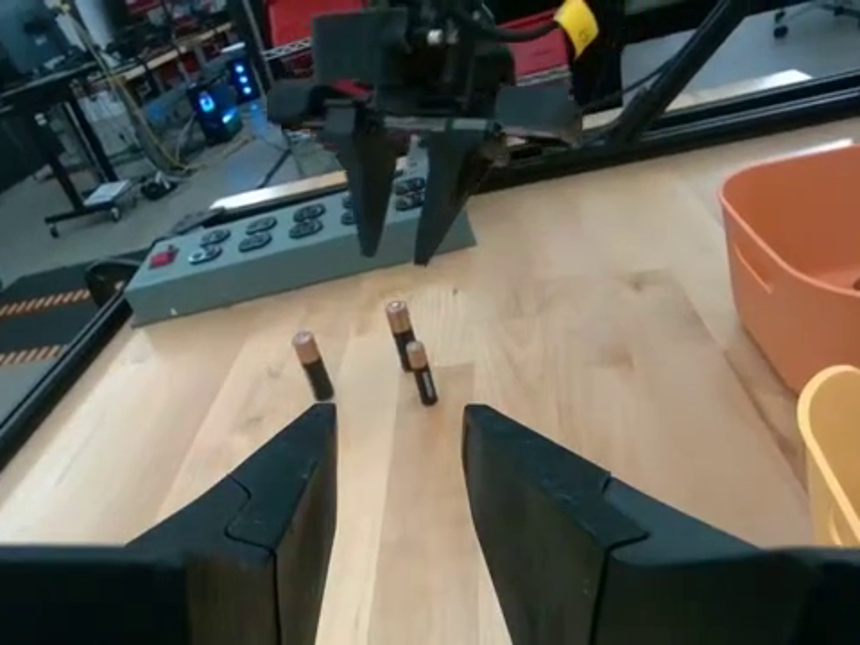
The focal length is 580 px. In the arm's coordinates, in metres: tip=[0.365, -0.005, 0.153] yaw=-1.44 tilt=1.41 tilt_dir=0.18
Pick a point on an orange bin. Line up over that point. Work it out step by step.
Orange bin: at (825, 212)
Where the gripper would land: below the picture
Gap right in the picture ~ 0.242 m
Gap up in the picture ~ 0.245 m
Picture right, in the arm's axes = (cos(yaw), sin(yaw)) = (cos(-1.44), sin(-1.44)) = (0.130, -0.991)
Picture up, in the arm's axes = (-sin(yaw), cos(yaw)) = (0.991, 0.130)
Move = gap right * picture right + gap up * picture up = 0.242 * (0.130, -0.991) + 0.245 * (0.991, 0.130) = (0.274, -0.208) m
New position = tip + move = (0.365, -0.005) + (0.274, -0.208) = (0.639, -0.213) m
Length of the move = sqrt(0.274**2 + (-0.208)**2) = 0.344 m
Lined up to begin with (within 0.02 m)? 0.344 >= 0.02, so no
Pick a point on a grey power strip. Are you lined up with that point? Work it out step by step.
Grey power strip: at (287, 249)
Where the gripper would land: below the picture
Gap right in the picture ~ -0.113 m
Gap up in the picture ~ 0.417 m
Picture right, in the arm's axes = (cos(yaw), sin(yaw)) = (cos(-1.44), sin(-1.44)) = (0.130, -0.991)
Picture up, in the arm's axes = (-sin(yaw), cos(yaw)) = (0.991, 0.130)
Move = gap right * picture right + gap up * picture up = -0.113 * (0.130, -0.991) + 0.417 * (0.991, 0.130) = (0.399, 0.166) m
New position = tip + move = (0.365, -0.005) + (0.399, 0.166) = (0.764, 0.161) m
Length of the move = sqrt(0.399**2 + 0.166**2) = 0.432 m
Lined up (within 0.02 m)? 0.432 >= 0.02, so no
